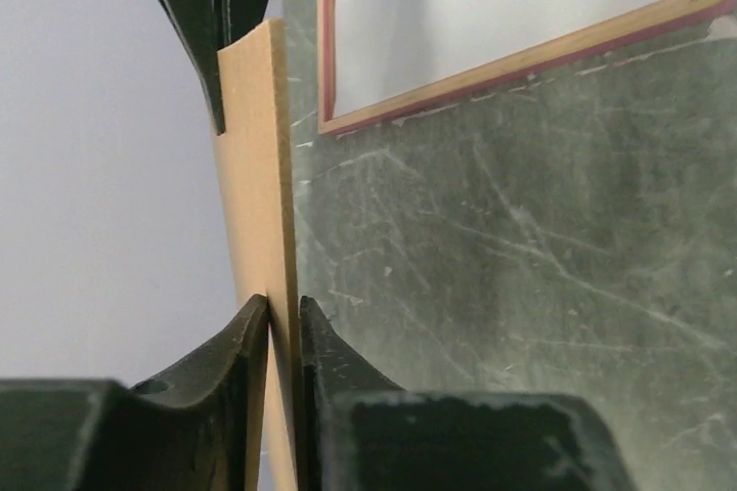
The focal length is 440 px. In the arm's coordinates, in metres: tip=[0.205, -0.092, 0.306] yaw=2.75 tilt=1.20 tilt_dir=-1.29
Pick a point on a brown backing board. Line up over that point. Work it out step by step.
Brown backing board: at (527, 65)
Going straight down, the gripper lands at: (662, 261)
Offset right in the image ≈ -0.097 m
Offset up in the image ≈ 0.158 m
Image right, in the arm's axes = (cos(yaw), sin(yaw)) = (cos(2.75), sin(2.75)) = (-0.924, 0.382)
Image up, in the arm's axes = (-sin(yaw), cos(yaw)) = (-0.382, -0.924)
Move = offset right · image right + offset up · image up = -0.097 · (-0.924, 0.382) + 0.158 · (-0.382, -0.924) = (0.029, -0.183) m
Goal = tip + move = (0.205, -0.092) + (0.029, -0.183) = (0.234, -0.275) m
Distance to move = √(0.029² + (-0.183)²) = 0.185 m
Lined up already (within 0.02 m)? 0.185 ≥ 0.02, so no
